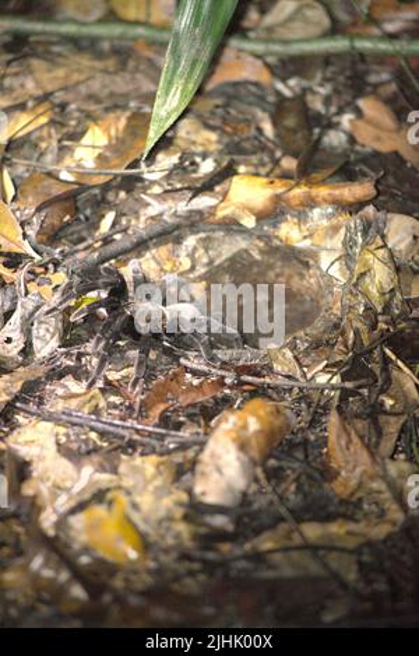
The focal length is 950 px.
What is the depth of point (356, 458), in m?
0.670
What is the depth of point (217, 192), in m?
0.852
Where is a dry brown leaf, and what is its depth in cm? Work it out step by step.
Position in the image: (285, 196)
Opposite edges: (217, 207), (375, 189)
Size in pixels = √((375 - 217)² + (207 - 189)²) = 159 px
Real size ≈ 14.1 cm
Distance from the camera = focal length · real size / size in pixels = 950 · 14.1 / 159 = 84.2 cm
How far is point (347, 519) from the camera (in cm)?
64.2
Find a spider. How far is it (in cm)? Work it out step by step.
Position in the image: (141, 315)
Opposite edges: (57, 293), (242, 343)
Size in pixels = √((242 - 57)² + (343 - 293)²) = 192 px
Real size ≈ 15.3 cm
Distance from the camera = focal length · real size / size in pixels = 950 · 15.3 / 192 = 75.7 cm
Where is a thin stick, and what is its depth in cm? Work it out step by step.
Position in the image: (270, 379)
Opposite edges: (180, 362), (372, 383)
Size in pixels = √((372 - 180)² + (383 - 362)²) = 193 px
Real size ≈ 14.5 cm
Distance from the camera = focal length · real size / size in pixels = 950 · 14.5 / 193 = 71.4 cm
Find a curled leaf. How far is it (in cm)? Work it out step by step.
Position in the image: (239, 451)
Opposite edges: (201, 501), (274, 403)
Size in pixels = √((274 - 201)² + (501 - 403)²) = 122 px
Real size ≈ 8.4 cm
Distance from the camera = focal length · real size / size in pixels = 950 · 8.4 / 122 = 65.4 cm
